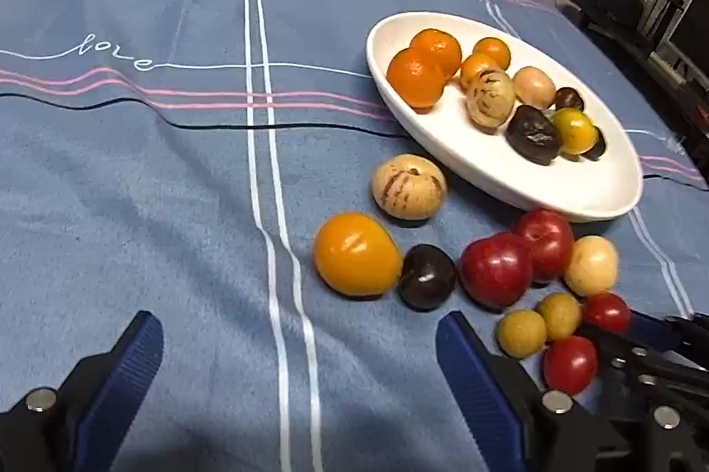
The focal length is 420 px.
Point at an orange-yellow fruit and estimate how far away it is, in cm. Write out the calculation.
Pixel: (357, 257)
Edges: (332, 217), (378, 294)
Apparent span = sqrt((378 - 332)**2 + (294 - 217)**2) = 90 px
Physical span ~ 4.1 cm
Depth = focal length * physical span / apparent span = 420 * 4.1 / 90 = 19.1 cm
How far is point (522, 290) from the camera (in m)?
0.190
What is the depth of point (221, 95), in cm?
28.0
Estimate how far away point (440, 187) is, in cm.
22.1
